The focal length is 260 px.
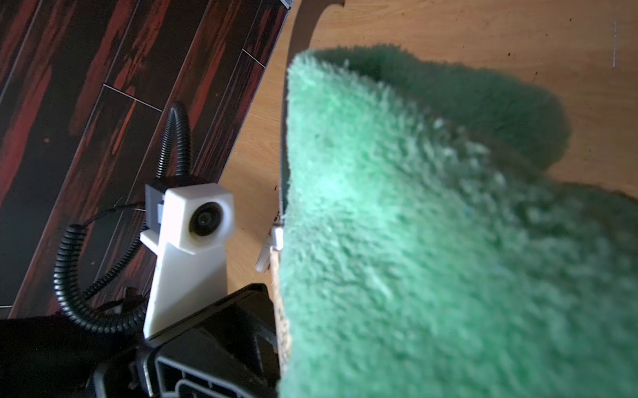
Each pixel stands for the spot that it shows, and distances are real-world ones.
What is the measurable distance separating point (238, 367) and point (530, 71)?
0.40 metres

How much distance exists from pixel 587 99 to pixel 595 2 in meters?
0.11

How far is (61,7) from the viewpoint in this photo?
46.2cm

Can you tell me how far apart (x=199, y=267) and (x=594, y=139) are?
372 millimetres

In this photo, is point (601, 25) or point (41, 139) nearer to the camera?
point (601, 25)

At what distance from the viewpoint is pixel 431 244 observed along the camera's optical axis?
4.6 centimetres

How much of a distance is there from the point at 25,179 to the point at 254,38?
0.57m

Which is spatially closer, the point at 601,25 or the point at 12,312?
the point at 601,25

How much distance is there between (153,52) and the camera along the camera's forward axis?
57.5 centimetres

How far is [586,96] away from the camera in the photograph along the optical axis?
10.46 inches

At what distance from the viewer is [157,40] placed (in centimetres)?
57.1

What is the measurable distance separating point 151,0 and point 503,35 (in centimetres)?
65.7

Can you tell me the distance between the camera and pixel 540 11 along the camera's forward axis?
30.9 cm

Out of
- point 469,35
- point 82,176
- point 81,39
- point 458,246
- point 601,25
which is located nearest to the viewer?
point 458,246

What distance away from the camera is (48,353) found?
156 millimetres

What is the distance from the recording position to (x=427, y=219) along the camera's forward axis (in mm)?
46

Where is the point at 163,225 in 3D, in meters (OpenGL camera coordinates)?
(-0.083, -0.013, -0.143)

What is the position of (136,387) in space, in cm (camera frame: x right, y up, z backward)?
(-9.1, -8.8, -13.9)

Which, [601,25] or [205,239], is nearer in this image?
[205,239]

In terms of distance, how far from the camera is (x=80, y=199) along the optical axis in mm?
578

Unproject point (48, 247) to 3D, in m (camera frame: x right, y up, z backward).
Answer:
(-0.568, -0.094, -0.571)

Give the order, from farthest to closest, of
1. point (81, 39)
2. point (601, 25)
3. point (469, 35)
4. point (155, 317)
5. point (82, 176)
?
1. point (82, 176)
2. point (81, 39)
3. point (469, 35)
4. point (601, 25)
5. point (155, 317)

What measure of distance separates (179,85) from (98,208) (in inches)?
12.63
